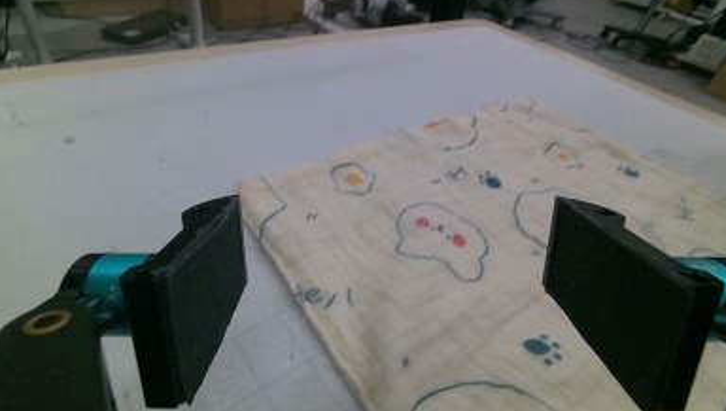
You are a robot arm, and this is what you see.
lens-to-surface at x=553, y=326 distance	19.0 centimeters
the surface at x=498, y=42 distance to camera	52.0 centimeters
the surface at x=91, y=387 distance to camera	4.8 centimeters
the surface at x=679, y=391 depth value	6.7 centimeters
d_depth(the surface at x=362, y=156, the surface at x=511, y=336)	9.1 centimeters
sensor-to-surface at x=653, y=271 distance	6.9 centimeters
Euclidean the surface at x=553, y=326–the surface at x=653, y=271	13.4 centimeters
